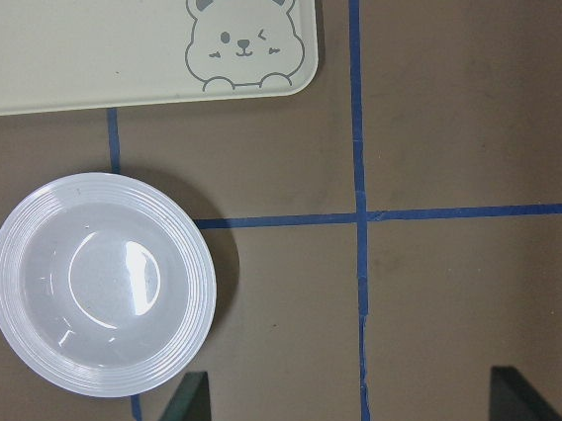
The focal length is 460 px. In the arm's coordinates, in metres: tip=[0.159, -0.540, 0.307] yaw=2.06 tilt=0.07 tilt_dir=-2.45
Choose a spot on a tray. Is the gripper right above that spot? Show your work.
Tray: at (113, 35)
Where the gripper would land: (330, 256)
Gap right in the picture ≈ -0.205 m
Gap up in the picture ≈ 0.224 m
Picture right, in the arm's axes = (cos(yaw), sin(yaw)) = (cos(2.06), sin(2.06)) = (-0.470, 0.883)
Picture up, in the arm's axes = (-sin(yaw), cos(yaw)) = (-0.883, -0.470)
Move = gap right · picture right + gap up · picture up = -0.205 · (-0.470, 0.883) + 0.224 · (-0.883, -0.470) = (-0.101, -0.286) m
Target = tip + move = (0.159, -0.540) + (-0.101, -0.286) = (0.058, -0.826) m
Length of the move = √((-0.101)² + (-0.286)²) = 0.303 m
Lined up (within 0.02 m)? 0.303 ≥ 0.02, so no
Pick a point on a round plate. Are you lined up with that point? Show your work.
Round plate: at (196, 302)
Where the gripper would land: (330, 256)
Gap right in the picture ≈ -0.133 m
Gap up in the picture ≈ -0.039 m
Picture right, in the arm's axes = (cos(yaw), sin(yaw)) = (cos(2.06), sin(2.06)) = (-0.470, 0.883)
Picture up, in the arm's axes = (-sin(yaw), cos(yaw)) = (-0.883, -0.470)
Move = gap right · picture right + gap up · picture up = -0.133 · (-0.470, 0.883) + (-0.039) · (-0.883, -0.470) = (0.097, -0.099) m
Target = tip + move = (0.159, -0.540) + (0.097, -0.099) = (0.256, -0.639) m
Length of the move = √(0.097² + (-0.099)²) = 0.139 m
Lined up (within 0.02 m)? 0.139 ≥ 0.02, so no
